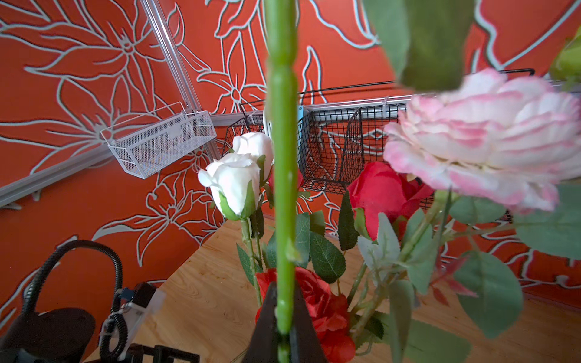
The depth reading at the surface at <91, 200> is 566 millimetres.
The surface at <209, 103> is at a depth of 713 millimetres.
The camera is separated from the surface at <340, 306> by 158 millimetres.
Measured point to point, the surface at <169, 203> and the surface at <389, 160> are 790 millimetres apart.
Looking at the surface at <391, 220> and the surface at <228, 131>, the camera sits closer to the surface at <391, 220>.
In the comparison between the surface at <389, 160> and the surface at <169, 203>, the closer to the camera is the surface at <389, 160>.
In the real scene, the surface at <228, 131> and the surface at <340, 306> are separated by 663 millimetres, point to point.
